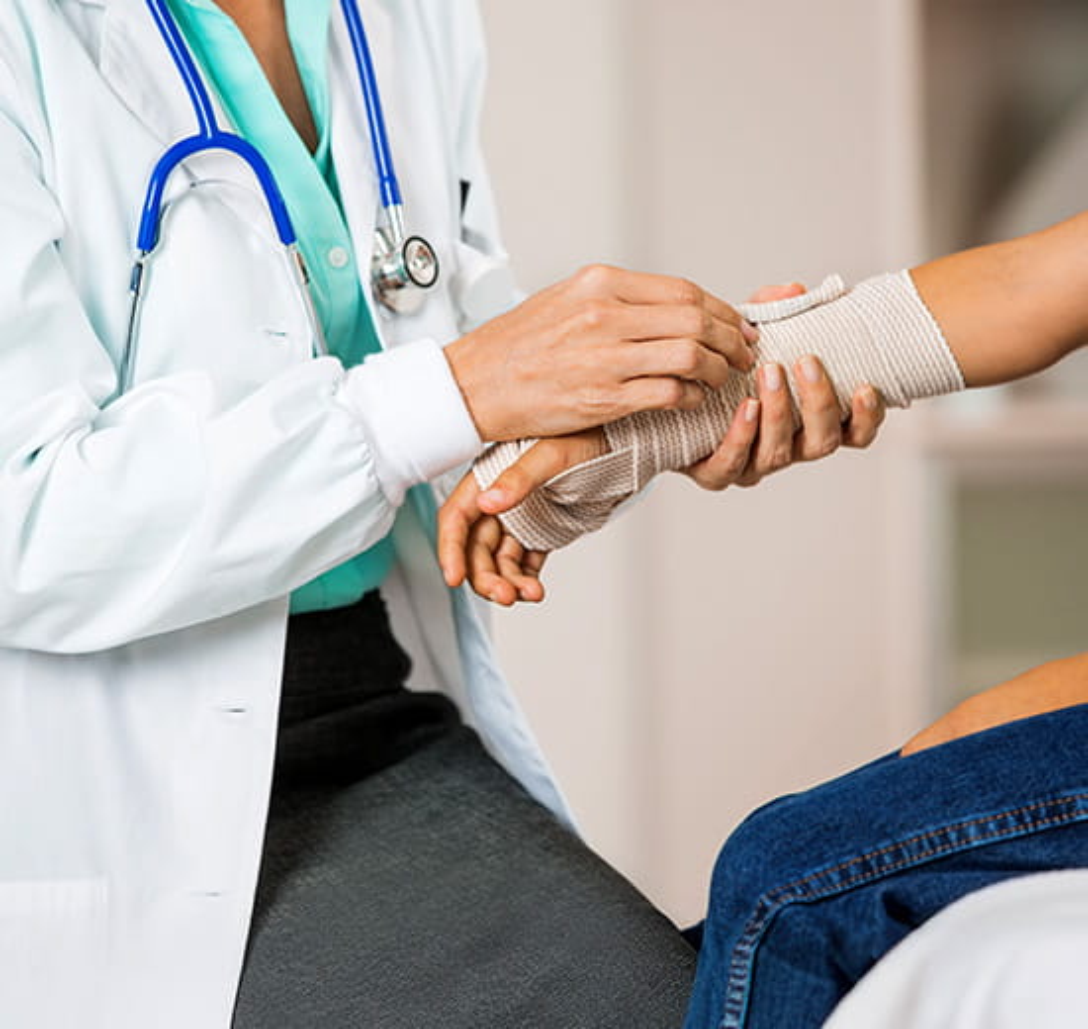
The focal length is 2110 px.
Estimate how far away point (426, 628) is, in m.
1.202
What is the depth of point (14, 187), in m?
0.976
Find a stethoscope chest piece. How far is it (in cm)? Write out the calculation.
Location: (402, 272)
Opposite edges: (396, 234), (408, 313)
Apparent span = sqrt((408 - 396)**2 + (313 - 234)**2) = 80 px
Physical span ~ 4.2 cm
Depth = focal length * physical span / apparent span = 2110 * 4.2 / 80 = 110.8 cm
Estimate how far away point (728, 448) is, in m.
1.090
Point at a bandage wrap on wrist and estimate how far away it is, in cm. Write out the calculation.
Location: (685, 438)
Opposite edges: (503, 517), (926, 311)
Apparent span = sqrt((926 - 503)**2 + (517 - 311)**2) = 470 px
Physical span ~ 24.6 cm
Depth = focal length * physical span / apparent span = 2110 * 24.6 / 470 = 110.4 cm
